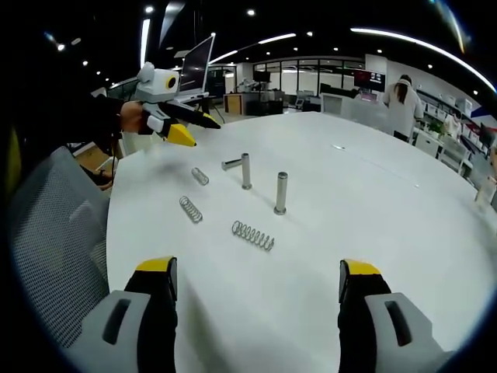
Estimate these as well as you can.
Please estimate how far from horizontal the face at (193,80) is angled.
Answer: 78°
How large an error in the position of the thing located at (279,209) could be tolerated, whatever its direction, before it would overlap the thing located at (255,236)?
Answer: 4.1cm
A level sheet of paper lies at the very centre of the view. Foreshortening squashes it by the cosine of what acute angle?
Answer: 56°
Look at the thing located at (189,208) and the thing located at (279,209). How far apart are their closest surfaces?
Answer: 9.8cm
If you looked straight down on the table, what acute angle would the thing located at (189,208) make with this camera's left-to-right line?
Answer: 48°
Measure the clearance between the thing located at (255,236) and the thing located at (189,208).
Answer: 4.5cm
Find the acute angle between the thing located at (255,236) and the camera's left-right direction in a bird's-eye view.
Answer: 35°
